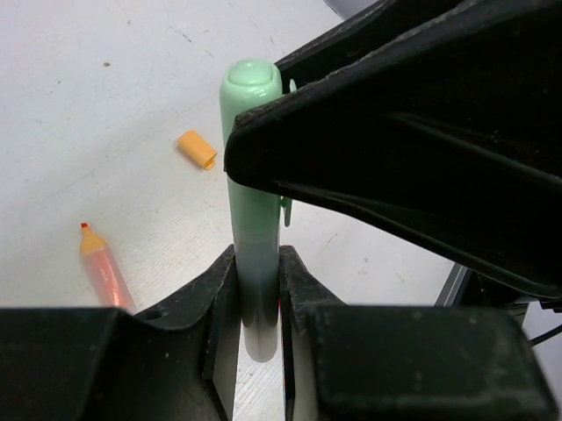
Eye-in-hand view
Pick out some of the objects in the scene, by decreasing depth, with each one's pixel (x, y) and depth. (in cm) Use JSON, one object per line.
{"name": "orange pen cap", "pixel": [190, 143], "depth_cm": 37.1}
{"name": "orange highlighter", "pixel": [110, 286], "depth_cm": 29.5}

